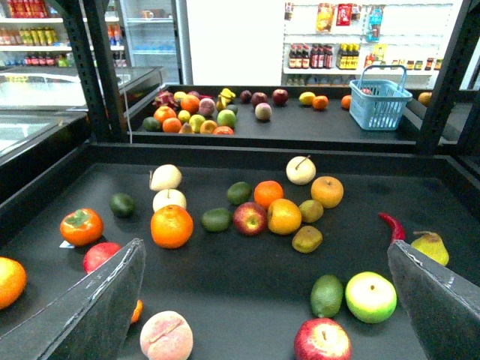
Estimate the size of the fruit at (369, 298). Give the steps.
True size ≈ 8.5 cm
Edge pixels: (355, 317), (384, 278)
Size in the image = √((384 - 355)² + (317 - 278)²) = 49 px
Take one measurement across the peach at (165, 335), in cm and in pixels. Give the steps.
True size ≈ 7.6 cm
Edge pixels: (140, 335), (192, 335)
Size in the image = 192 - 140 = 52 px
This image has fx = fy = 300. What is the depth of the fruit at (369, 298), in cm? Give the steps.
Depth = focal length · true size / size in the image = 300 · 8.5 / 49 = 52.0 cm
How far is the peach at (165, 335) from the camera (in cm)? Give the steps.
Depth = focal length · true size / size in the image = 300 · 7.6 / 52 = 43.8 cm
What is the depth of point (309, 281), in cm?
59.9
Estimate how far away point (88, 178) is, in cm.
94.1
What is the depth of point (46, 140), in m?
0.863
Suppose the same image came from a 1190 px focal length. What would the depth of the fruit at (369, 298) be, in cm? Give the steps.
Depth = focal length · true size / size in the image = 1190 · 8.5 / 49 = 206.4 cm
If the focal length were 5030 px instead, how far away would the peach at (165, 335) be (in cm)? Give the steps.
Depth = focal length · true size / size in the image = 5030 · 7.6 / 52 = 735.2 cm
